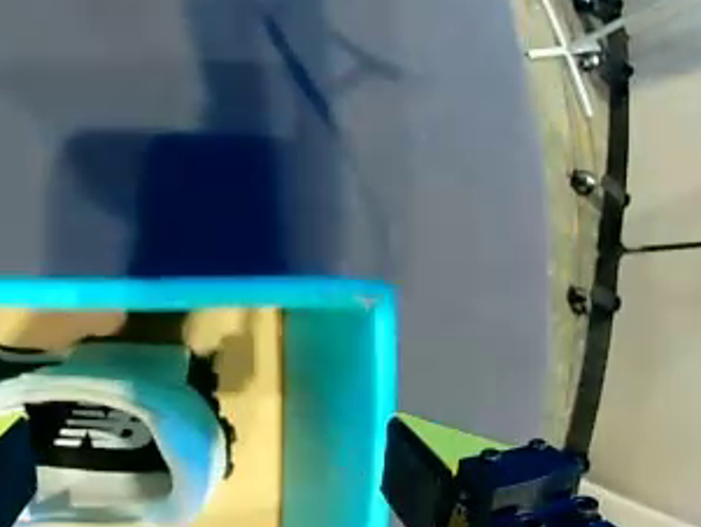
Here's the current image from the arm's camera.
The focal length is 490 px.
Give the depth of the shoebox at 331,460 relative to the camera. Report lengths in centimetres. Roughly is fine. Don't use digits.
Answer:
Twenty-three centimetres.
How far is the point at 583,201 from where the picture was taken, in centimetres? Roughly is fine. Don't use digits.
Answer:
One hundred fifty-one centimetres.
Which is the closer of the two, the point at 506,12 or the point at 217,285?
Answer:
The point at 217,285.
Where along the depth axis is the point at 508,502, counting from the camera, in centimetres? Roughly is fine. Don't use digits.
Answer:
Seven centimetres.
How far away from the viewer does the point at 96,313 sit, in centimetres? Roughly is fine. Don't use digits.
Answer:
Twenty-six centimetres.
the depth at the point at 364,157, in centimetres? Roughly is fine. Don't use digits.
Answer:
Thirty-four centimetres.
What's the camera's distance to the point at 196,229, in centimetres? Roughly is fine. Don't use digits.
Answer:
Twenty-nine centimetres.
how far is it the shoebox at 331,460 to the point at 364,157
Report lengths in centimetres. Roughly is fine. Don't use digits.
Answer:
Twenty centimetres.
